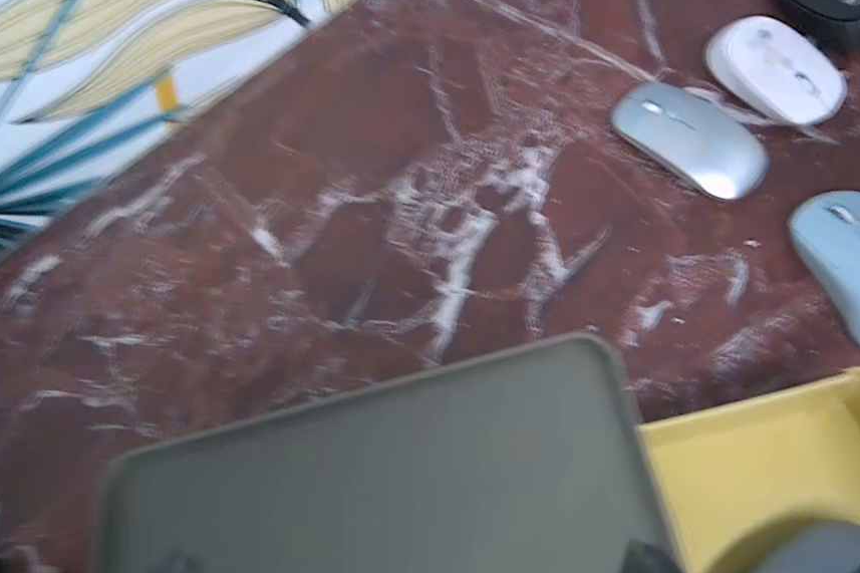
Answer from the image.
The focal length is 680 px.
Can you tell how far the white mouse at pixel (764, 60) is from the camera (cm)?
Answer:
50.5
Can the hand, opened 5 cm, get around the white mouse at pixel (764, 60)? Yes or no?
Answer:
No
